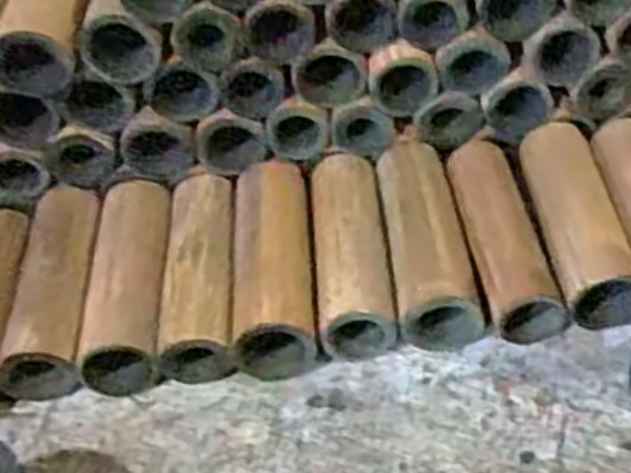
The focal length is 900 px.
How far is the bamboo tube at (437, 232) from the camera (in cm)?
68.1
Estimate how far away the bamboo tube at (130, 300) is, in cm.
67.5
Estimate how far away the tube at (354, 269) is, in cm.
68.2
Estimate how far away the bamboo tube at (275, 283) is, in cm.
67.0
